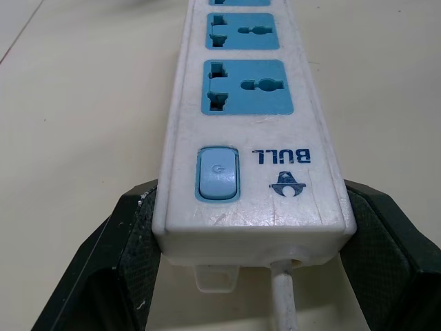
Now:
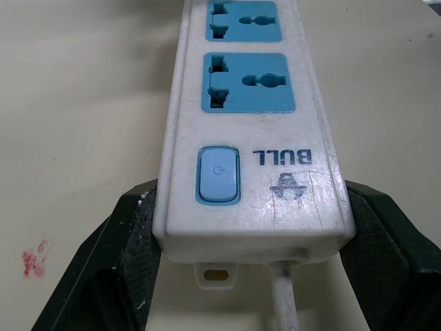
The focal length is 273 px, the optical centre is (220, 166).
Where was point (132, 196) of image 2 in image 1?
on the gripper
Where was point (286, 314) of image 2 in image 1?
moved
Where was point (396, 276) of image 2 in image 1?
on the gripper
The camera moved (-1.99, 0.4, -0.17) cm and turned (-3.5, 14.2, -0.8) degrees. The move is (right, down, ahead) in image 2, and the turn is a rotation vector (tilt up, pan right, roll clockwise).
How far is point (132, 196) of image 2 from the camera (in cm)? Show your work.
Match in image 1: it moves with the camera, so can't triangulate
Depth by eye ≈ 7.3 cm
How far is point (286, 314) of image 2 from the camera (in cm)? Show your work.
Match in image 1: it moved, so can't triangulate
Depth by eye ≈ 7.5 cm
